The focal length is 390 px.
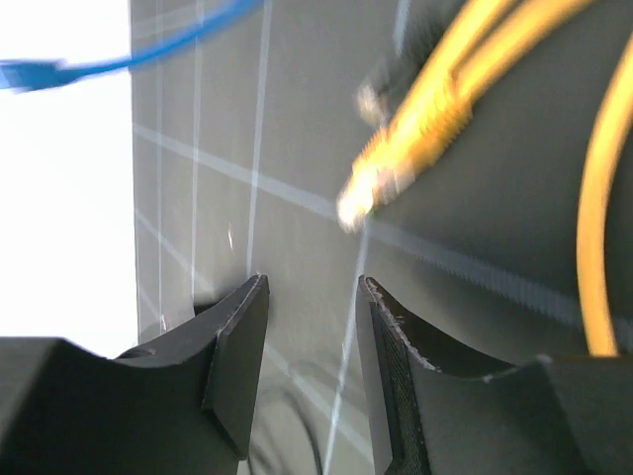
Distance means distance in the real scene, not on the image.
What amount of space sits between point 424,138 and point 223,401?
0.098 metres

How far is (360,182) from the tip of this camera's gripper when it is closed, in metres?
0.044

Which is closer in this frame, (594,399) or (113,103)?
(594,399)

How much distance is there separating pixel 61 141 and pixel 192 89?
28.5cm

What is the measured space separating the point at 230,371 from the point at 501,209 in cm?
9.3

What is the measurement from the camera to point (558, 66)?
104mm

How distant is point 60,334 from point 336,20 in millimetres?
595

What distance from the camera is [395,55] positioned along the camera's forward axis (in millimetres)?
147

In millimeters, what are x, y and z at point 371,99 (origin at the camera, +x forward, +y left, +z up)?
(145, -20, 52)

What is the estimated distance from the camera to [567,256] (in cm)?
10.7

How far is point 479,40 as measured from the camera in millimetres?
115

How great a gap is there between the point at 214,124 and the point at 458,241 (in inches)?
8.44

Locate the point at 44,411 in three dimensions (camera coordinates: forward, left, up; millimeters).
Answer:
(35, 25, -16)

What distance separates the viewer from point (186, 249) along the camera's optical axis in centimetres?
36.3

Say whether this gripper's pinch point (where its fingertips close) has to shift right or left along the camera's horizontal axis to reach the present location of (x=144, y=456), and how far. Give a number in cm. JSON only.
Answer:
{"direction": "left", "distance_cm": 2.2}

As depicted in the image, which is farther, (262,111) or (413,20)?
(262,111)

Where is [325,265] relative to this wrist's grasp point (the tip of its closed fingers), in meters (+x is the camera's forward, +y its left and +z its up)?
(0.047, -0.007, 0.004)

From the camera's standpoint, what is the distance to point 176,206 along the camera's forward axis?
1.228 feet

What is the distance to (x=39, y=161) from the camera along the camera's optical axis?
1.581ft

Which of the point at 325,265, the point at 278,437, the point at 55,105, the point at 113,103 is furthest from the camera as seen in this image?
the point at 113,103

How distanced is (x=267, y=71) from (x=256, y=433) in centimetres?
24.7

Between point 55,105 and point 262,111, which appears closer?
point 262,111

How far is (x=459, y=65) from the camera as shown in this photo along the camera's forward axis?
118 millimetres

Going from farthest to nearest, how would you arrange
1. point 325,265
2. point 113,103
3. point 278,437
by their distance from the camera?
point 113,103 > point 278,437 > point 325,265

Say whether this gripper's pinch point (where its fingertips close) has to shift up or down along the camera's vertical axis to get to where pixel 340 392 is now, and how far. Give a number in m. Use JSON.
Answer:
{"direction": "down", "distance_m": 0.061}

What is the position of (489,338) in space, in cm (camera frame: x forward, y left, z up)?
(12.8, -5.7, -3.4)

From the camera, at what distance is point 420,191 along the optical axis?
14.5cm
